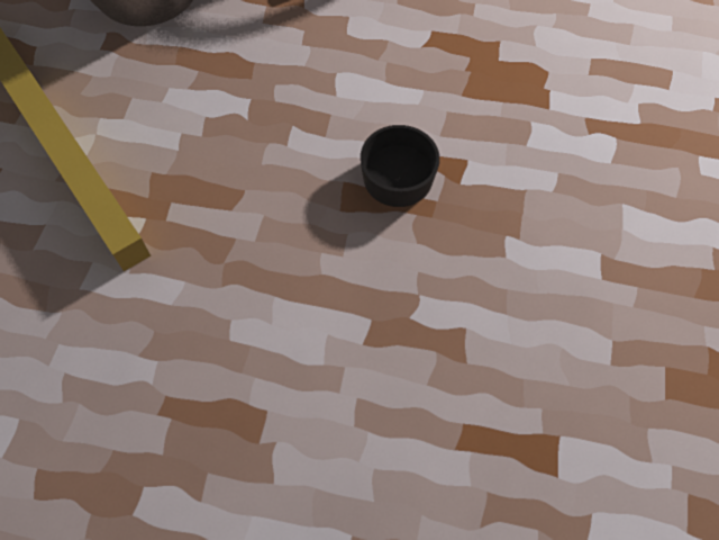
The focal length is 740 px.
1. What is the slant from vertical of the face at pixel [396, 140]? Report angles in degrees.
7 degrees
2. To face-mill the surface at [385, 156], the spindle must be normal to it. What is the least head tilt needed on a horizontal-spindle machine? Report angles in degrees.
90 degrees
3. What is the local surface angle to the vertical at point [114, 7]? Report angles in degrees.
18 degrees
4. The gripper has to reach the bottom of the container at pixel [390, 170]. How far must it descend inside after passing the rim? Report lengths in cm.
1.3 centimeters
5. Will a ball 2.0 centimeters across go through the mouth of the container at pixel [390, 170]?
yep
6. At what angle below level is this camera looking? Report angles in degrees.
64 degrees
